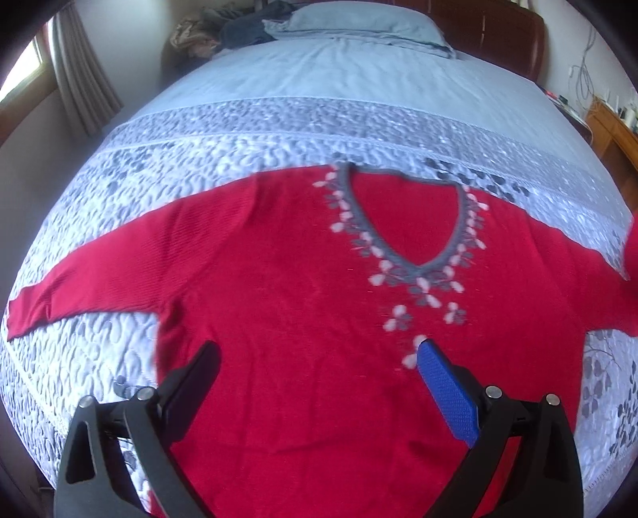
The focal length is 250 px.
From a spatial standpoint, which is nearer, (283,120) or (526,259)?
(526,259)

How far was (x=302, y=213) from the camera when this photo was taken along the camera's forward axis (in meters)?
0.245

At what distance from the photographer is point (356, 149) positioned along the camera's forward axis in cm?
31.1

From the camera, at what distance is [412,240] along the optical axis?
0.231 metres

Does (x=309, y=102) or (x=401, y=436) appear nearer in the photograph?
(x=401, y=436)

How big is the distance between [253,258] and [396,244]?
0.136m

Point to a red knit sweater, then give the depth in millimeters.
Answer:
(287, 287), 201 millimeters

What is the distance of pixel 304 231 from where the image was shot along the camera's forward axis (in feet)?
0.755

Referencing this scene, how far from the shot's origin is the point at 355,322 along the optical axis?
18.7cm

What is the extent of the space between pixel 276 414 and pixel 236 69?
2.773ft

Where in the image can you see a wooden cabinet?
[614, 132]

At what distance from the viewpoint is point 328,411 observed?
15.3 centimetres

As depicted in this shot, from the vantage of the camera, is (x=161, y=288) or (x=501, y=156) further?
(x=501, y=156)

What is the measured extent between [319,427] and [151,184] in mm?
368

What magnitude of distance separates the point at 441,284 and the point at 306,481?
19.8cm

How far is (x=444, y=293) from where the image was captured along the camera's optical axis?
19.9 cm

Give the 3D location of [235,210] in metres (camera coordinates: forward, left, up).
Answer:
(0.248, 0.089, 0.066)

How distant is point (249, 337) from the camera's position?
0.596ft

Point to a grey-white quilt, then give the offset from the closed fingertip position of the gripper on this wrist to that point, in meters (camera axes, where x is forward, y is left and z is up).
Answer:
(199, 159), offset (0.175, 0.177, 0.201)

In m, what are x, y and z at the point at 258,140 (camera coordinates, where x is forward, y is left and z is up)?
(0.324, 0.091, 0.198)
